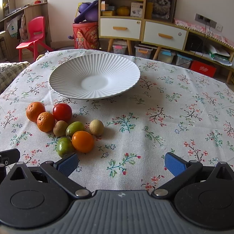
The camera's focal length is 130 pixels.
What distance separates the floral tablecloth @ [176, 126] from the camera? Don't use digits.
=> ten inches
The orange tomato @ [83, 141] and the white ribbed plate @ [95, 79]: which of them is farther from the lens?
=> the white ribbed plate
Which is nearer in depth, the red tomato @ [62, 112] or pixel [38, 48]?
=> the red tomato @ [62, 112]
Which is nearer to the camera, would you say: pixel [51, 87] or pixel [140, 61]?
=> pixel [51, 87]
